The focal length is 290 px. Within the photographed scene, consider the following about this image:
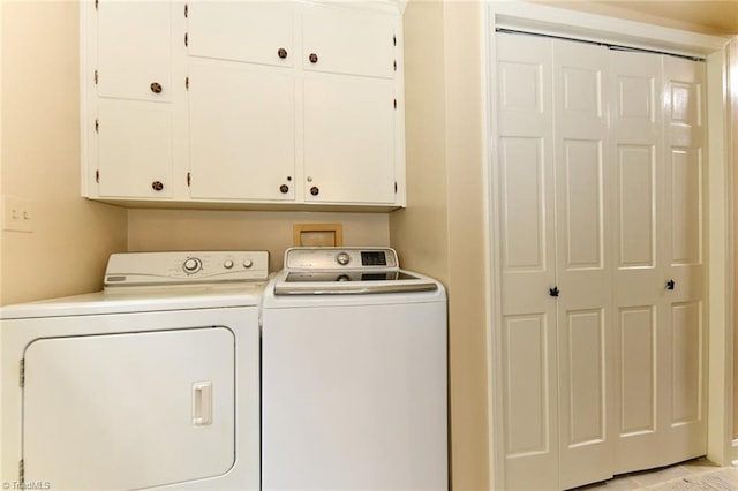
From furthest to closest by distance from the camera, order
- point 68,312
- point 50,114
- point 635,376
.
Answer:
1. point 635,376
2. point 50,114
3. point 68,312

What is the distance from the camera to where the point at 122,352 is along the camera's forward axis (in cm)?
100

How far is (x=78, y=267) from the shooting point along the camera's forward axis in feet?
4.38

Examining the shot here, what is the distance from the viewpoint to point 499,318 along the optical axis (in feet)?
4.27

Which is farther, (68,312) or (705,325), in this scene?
(705,325)

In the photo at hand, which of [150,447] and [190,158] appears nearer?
[150,447]

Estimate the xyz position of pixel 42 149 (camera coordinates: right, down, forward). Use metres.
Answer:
(-1.30, -0.38, 1.16)

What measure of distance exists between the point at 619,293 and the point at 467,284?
34.6 inches

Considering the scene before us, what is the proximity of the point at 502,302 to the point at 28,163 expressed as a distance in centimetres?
198

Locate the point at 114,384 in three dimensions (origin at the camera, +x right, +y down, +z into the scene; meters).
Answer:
(-0.87, 0.48, 1.00)

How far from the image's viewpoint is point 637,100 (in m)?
1.51

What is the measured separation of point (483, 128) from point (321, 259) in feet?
3.47

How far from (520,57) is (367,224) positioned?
123cm

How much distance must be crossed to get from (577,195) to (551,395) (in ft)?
3.19

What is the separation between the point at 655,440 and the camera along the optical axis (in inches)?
60.4

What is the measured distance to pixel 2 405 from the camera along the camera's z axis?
93cm

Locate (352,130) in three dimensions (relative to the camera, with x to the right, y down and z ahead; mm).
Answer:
(-95, -654, 1661)

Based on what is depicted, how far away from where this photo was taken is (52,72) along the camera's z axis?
1.21m

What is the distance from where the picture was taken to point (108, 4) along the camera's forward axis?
1.39 metres

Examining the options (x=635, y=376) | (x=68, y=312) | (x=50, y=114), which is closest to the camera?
(x=68, y=312)

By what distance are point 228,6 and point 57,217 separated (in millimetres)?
1289

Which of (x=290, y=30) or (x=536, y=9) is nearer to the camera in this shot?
(x=536, y=9)

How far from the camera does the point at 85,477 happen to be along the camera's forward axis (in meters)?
0.98
